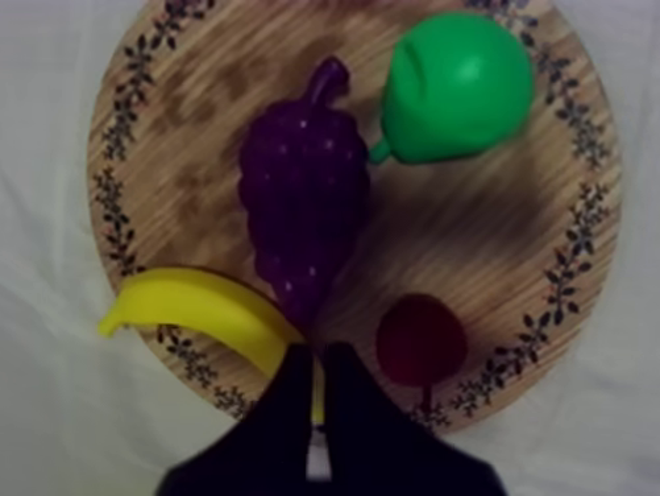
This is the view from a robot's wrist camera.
Could you work out the distance between the point at (490, 405) and the grapes at (304, 198)? I need it in meters. Round it. 0.17
How do the grapes at (304, 198) and the point at (49, 29) compare, which is closer to the camera? grapes at (304, 198)
Order the point at (577, 83) and the point at (490, 405) by distance to the camera: which is closest? point at (577, 83)
